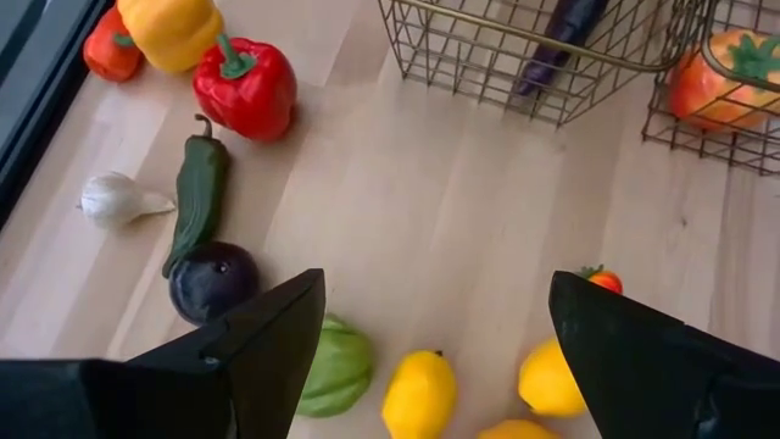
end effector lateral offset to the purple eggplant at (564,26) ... 14.2 cm to the right
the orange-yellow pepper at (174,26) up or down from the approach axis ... up
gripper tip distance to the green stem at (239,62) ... 26.8 cm
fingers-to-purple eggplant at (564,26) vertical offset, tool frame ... 10.2 cm up
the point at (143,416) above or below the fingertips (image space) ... below
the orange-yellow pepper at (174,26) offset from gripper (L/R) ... 19.7 cm to the left
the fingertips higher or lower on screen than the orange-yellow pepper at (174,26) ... lower
